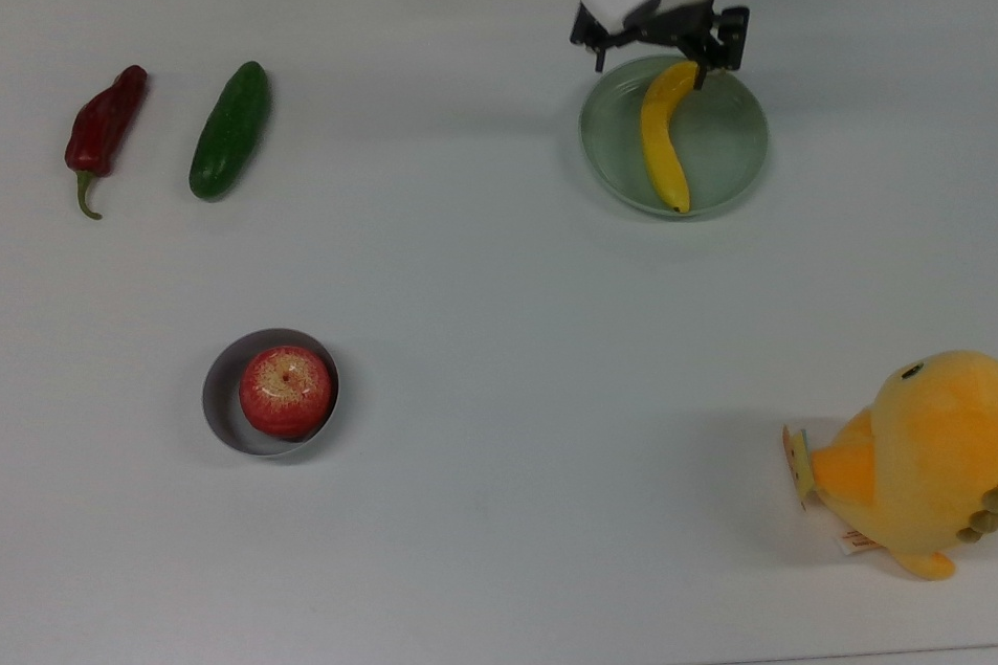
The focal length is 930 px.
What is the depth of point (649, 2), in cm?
68.1
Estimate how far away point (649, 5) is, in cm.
68.4
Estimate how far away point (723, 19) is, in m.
0.776
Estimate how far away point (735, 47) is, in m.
0.793
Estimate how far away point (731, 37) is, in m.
0.780
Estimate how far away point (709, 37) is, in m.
0.819
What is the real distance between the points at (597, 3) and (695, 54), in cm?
15.8
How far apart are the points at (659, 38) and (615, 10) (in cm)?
14.4
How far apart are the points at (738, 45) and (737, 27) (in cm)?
2.0
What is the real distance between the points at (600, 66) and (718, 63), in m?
0.108
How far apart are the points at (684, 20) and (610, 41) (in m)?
0.100
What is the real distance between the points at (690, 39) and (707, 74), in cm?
6.4
